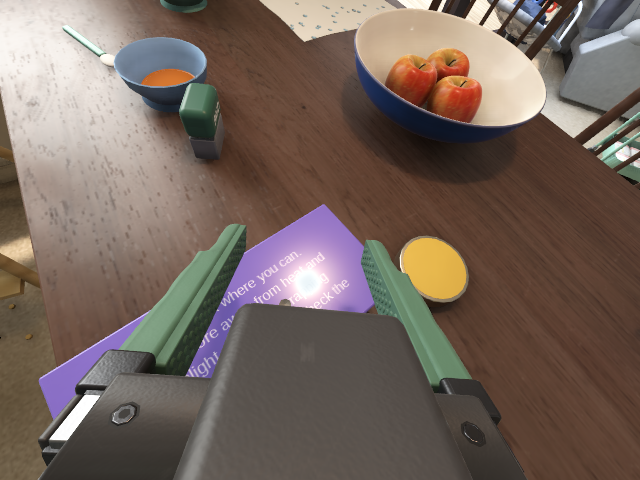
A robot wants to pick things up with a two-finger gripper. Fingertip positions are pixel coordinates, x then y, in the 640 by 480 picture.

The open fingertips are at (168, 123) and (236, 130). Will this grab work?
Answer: Yes

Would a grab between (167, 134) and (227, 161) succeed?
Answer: No

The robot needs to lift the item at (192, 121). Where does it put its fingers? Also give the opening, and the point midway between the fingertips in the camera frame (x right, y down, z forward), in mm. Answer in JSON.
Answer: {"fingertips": [[172, 120], [235, 120]], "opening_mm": 75, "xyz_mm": [-146, -151, 342]}

